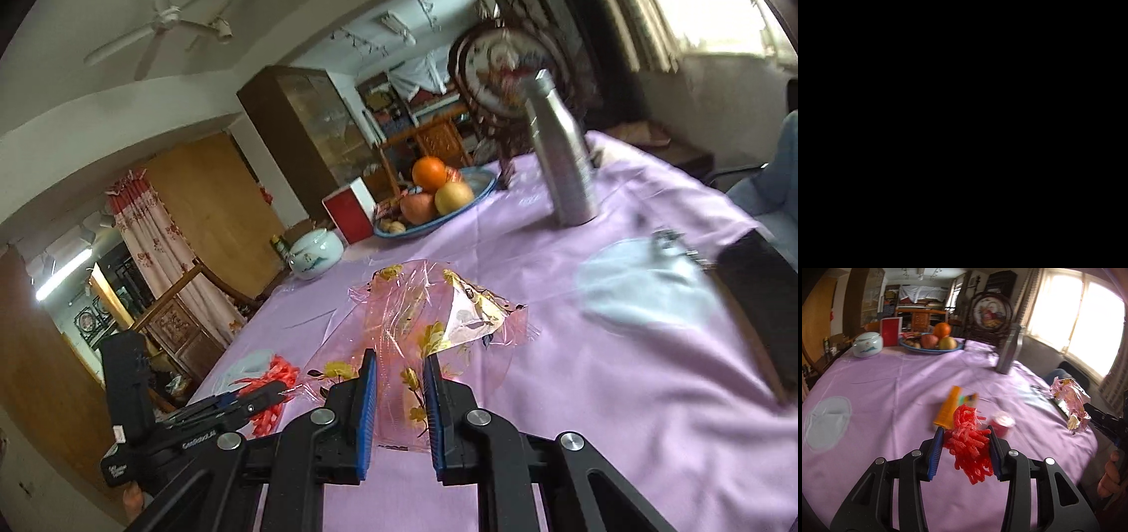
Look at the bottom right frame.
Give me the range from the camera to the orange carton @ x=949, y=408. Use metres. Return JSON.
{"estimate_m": 0.229}

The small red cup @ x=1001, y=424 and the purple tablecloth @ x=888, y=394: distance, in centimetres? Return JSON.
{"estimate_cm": 24.3}

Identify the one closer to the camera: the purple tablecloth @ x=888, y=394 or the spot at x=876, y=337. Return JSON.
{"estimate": "purple tablecloth @ x=888, y=394"}

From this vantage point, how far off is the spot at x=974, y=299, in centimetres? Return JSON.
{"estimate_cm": 47.6}

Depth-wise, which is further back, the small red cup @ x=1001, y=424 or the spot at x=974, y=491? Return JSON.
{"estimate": "small red cup @ x=1001, y=424"}

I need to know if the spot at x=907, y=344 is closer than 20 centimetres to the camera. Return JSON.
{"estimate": false}

